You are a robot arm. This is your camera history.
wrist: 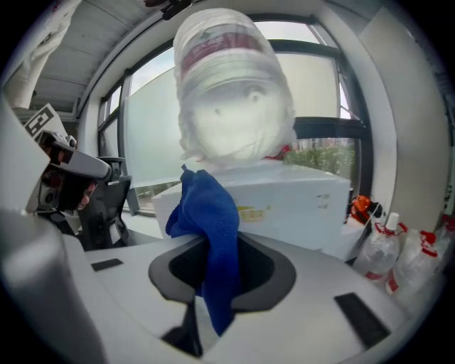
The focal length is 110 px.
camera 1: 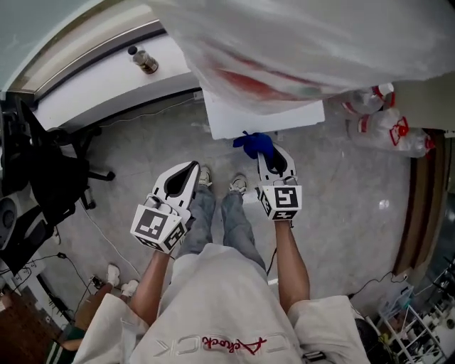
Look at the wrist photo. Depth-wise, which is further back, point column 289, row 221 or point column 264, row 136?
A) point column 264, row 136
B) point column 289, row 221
A)

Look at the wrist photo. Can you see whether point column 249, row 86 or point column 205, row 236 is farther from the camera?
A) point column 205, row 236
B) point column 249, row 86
B)

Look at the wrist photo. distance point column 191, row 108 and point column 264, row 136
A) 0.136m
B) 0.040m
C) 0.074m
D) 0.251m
A)

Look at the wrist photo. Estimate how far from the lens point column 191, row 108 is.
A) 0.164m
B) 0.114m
A)

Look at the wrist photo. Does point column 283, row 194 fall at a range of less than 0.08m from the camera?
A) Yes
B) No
B)

